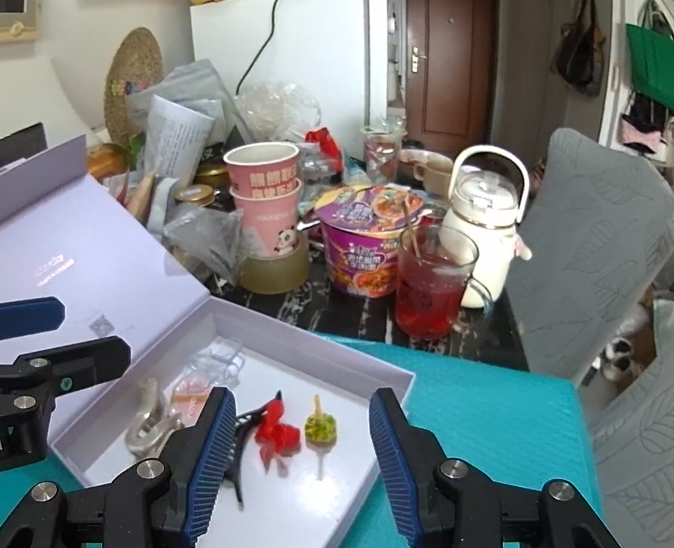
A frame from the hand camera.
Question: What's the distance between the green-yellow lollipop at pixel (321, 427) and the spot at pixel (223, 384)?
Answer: 4.4 inches.

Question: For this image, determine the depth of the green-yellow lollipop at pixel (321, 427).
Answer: 11.0 inches.

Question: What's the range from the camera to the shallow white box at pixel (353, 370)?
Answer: 12.6 inches.

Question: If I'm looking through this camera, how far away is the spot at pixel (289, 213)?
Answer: 17.4 inches.

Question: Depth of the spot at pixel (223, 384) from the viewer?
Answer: 13.2 inches.

